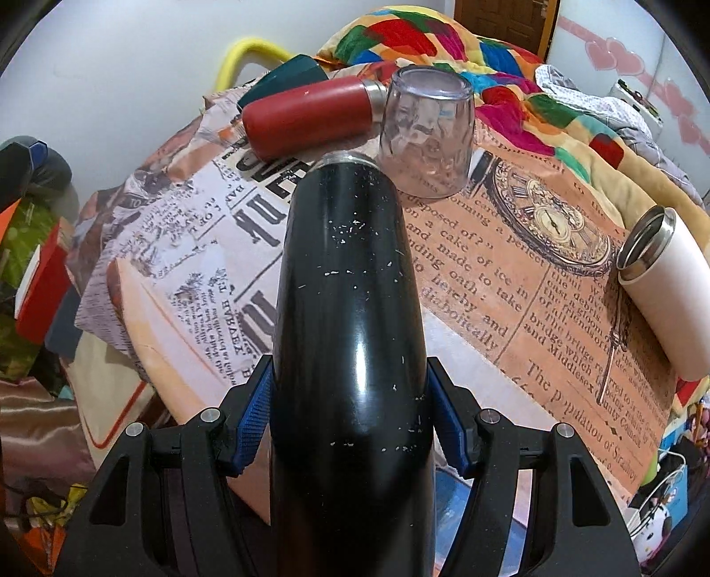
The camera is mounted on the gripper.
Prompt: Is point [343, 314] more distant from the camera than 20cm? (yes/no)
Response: No

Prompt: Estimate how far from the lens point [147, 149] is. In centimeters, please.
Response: The depth is 81.1cm.

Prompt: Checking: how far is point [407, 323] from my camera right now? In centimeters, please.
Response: 9.7cm or so.

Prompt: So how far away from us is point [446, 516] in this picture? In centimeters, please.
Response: Roughly 10.6cm from the viewpoint.

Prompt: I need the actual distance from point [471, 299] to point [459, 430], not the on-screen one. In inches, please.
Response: Estimated: 4.0in.

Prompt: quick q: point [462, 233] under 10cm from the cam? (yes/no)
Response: No

